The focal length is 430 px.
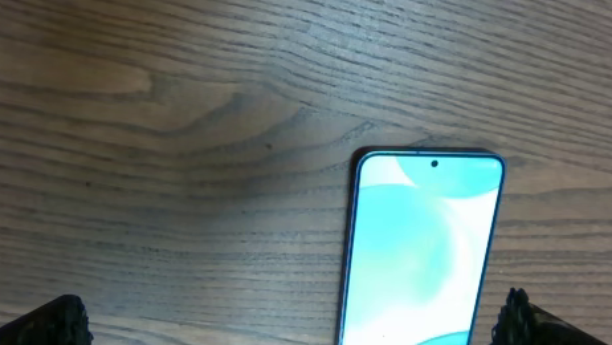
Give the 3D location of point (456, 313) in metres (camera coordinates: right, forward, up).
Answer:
(0.081, 0.232, -0.076)

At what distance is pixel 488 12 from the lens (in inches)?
7.69

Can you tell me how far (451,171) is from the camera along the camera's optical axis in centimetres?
20.6

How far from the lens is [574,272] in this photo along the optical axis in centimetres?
24.8

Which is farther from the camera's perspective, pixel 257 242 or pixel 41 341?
pixel 257 242

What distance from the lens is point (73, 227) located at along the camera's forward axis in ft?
0.643

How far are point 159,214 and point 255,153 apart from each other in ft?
0.174

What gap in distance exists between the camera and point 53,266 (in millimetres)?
200

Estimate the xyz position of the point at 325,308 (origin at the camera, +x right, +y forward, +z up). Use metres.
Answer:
(0.010, 0.230, -0.072)

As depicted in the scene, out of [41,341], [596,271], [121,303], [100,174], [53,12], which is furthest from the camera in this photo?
[596,271]

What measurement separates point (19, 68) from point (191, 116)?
7.1cm

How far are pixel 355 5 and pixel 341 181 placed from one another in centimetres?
8.0

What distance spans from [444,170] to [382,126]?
1.43 inches

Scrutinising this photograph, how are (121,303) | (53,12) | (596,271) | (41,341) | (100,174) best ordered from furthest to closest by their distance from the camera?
(596,271)
(121,303)
(100,174)
(53,12)
(41,341)

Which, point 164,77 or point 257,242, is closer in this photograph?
point 164,77

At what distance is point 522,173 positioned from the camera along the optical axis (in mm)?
223

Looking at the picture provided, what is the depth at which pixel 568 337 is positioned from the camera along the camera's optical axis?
0.076m

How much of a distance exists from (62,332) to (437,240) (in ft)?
0.572

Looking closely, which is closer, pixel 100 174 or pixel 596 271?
pixel 100 174

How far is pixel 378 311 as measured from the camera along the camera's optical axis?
225 millimetres

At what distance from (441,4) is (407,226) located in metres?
0.104

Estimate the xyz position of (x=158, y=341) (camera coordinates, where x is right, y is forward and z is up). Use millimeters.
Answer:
(-76, 221, -87)

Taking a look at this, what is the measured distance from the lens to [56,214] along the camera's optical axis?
0.193 metres
